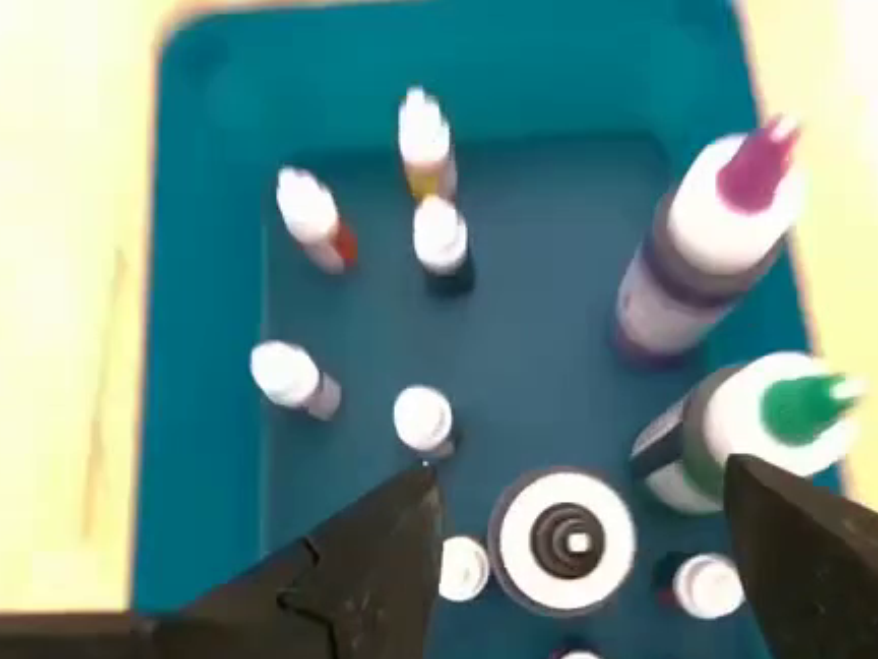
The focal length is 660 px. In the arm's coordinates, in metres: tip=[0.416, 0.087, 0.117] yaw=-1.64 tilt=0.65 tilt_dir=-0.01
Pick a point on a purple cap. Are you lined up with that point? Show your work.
Purple cap: at (755, 173)
Where the gripper would land if lowered vertically: (578, 495)
Gap right in the image ~ 0.039 m
Gap up in the image ~ 0.068 m
Image right, in the arm's axes = (cos(yaw), sin(yaw)) = (cos(-1.64), sin(-1.64)) = (-0.069, -0.998)
Image up, in the arm's axes = (-sin(yaw), cos(yaw)) = (0.998, -0.069)
Move = gap right * image right + gap up * image up = 0.039 * (-0.069, -0.998) + 0.068 * (0.998, -0.069) = (0.065, -0.044) m
New position = tip + move = (0.416, 0.087) + (0.065, -0.044) = (0.481, 0.043) m
Length of the move = sqrt(0.065**2 + (-0.044)**2) = 0.078 m
Lined up (within 0.02 m)? 0.078 >= 0.02, so no
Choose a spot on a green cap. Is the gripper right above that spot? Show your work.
Green cap: at (803, 409)
Where the gripper would land if lowered vertically: (578, 495)
Gap right in the image ~ 0.044 m
Gap up in the image ~ 0.016 m
Image right, in the arm's axes = (cos(yaw), sin(yaw)) = (cos(-1.64), sin(-1.64)) = (-0.069, -0.998)
Image up, in the arm's axes = (-sin(yaw), cos(yaw)) = (0.998, -0.069)
Move = gap right * image right + gap up * image up = 0.044 * (-0.069, -0.998) + 0.016 * (0.998, -0.069) = (0.013, -0.045) m
New position = tip + move = (0.416, 0.087) + (0.013, -0.045) = (0.429, 0.042) m
Length of the move = sqrt(0.013**2 + (-0.045)**2) = 0.047 m
Lined up (within 0.02 m)? 0.047 >= 0.02, so no
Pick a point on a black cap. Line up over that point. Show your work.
Black cap: at (572, 546)
Where the gripper would land if lowered vertically: (578, 495)
Gap right in the image ~ -0.001 m
Gap up in the image ~ -0.010 m
Image right, in the arm's axes = (cos(yaw), sin(yaw)) = (cos(-1.64), sin(-1.64)) = (-0.069, -0.998)
Image up, in the arm's axes = (-sin(yaw), cos(yaw)) = (0.998, -0.069)
Move = gap right * image right + gap up * image up = -0.001 * (-0.069, -0.998) + (-0.010) * (0.998, -0.069) = (-0.010, 0.002) m
New position = tip + move = (0.416, 0.087) + (-0.010, 0.002) = (0.406, 0.089) m
Length of the move = sqrt((-0.010)**2 + 0.002**2) = 0.010 m
Lined up before the move (within 0.02 m)? 0.010 < 0.02, so yes
